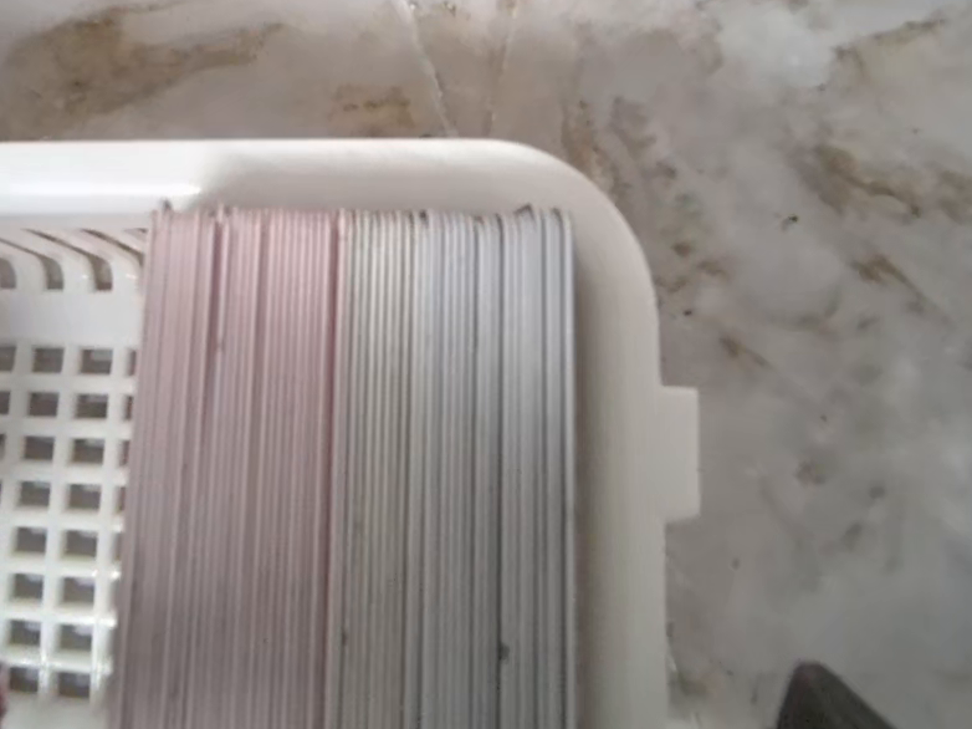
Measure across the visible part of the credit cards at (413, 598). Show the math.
Real size: about 4.8 cm
Edge pixels: (122, 598), (576, 598)
Size in pixels = 576 - 122 = 454 px
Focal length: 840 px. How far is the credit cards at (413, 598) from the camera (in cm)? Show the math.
Depth = focal length * real size / size in pixels = 840 * 4.8 / 454 = 8.9 cm
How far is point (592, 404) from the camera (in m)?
0.088
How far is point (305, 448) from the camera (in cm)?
8.9
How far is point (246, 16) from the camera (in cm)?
15.6
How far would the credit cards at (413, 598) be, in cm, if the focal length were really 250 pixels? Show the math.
Depth = focal length * real size / size in pixels = 250 * 4.8 / 454 = 2.6 cm
